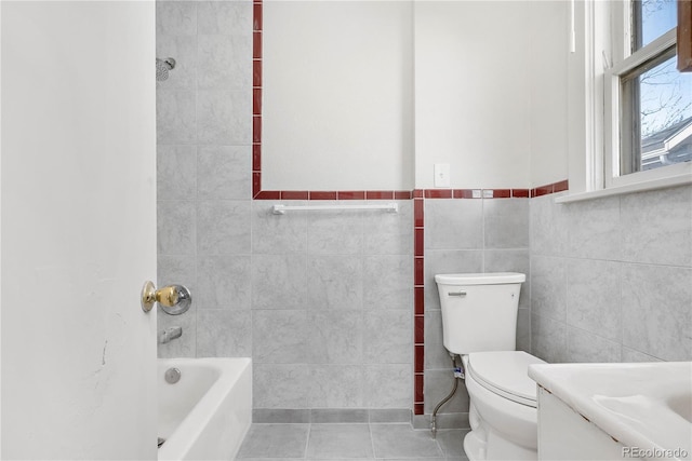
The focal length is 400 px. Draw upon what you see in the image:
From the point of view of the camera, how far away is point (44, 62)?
0.45m

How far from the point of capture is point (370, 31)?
6.96 feet

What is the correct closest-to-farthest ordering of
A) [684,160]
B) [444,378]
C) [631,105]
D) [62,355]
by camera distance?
[62,355] → [684,160] → [631,105] → [444,378]

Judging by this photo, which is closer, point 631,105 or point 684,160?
point 684,160

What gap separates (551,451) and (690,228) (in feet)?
2.82

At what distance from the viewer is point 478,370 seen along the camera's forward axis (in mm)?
1541

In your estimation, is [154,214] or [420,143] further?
[420,143]

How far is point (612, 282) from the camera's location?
1445 millimetres

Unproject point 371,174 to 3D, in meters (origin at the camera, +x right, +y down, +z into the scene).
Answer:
(0.14, -0.30, 2.13)

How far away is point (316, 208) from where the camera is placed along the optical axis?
2.06 metres

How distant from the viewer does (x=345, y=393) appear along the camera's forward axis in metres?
2.08

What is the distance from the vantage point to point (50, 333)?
1.49 feet

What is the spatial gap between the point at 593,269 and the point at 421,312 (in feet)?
2.64

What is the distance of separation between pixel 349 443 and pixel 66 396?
64.9 inches

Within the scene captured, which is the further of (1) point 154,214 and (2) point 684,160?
(2) point 684,160

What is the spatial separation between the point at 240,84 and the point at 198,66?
24 centimetres

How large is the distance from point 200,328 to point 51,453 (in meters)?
1.70

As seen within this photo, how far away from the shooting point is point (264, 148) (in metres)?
2.12

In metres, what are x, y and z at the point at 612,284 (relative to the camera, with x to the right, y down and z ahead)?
(0.97, 0.20, 1.45)

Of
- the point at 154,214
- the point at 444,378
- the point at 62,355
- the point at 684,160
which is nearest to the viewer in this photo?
the point at 62,355

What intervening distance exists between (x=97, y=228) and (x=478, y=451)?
169 centimetres

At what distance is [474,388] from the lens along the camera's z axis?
1.53 m

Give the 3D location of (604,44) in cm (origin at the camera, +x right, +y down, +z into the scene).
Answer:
(105, -76, 161)
